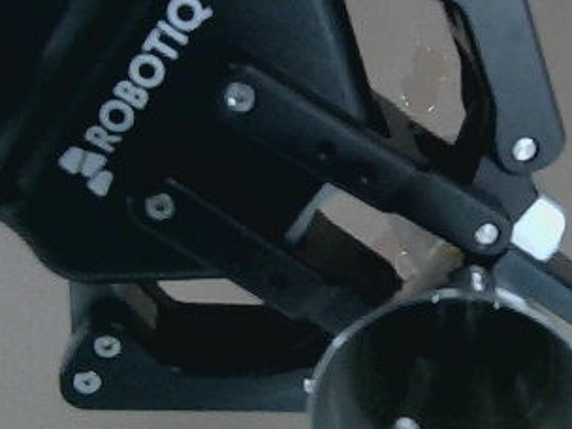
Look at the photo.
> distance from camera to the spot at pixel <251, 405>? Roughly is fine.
0.17 metres.
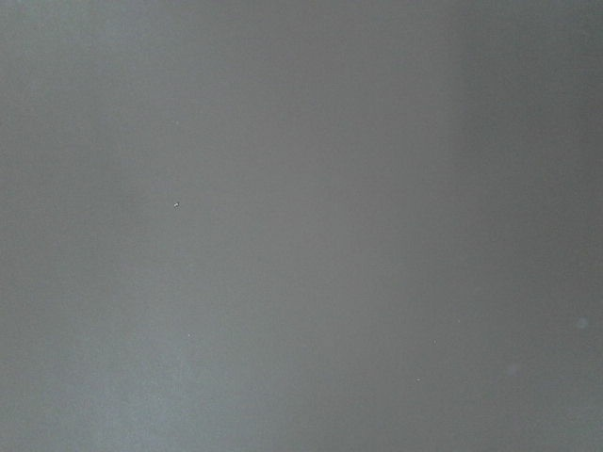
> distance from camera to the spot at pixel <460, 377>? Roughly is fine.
0.36 metres.
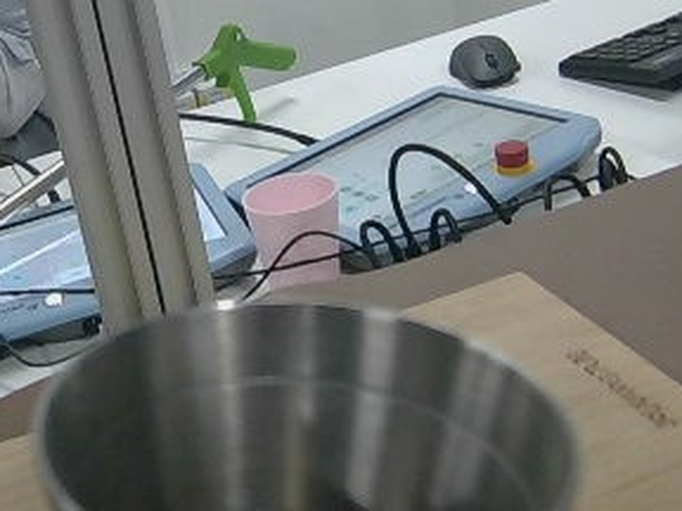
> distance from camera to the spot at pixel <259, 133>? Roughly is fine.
1.20 metres.
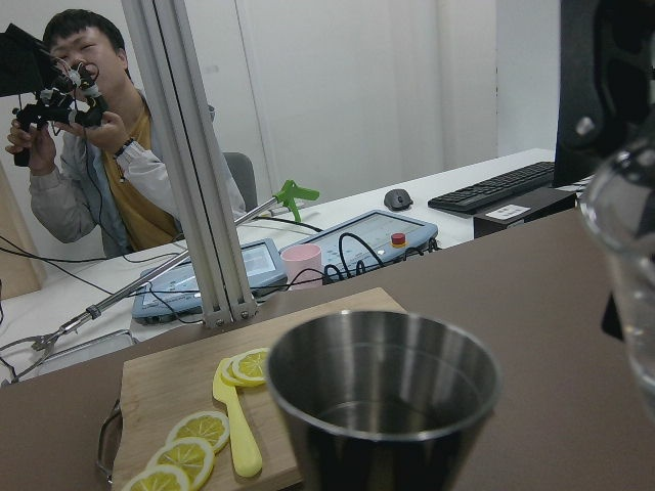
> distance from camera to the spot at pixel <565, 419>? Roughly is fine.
0.40 metres.
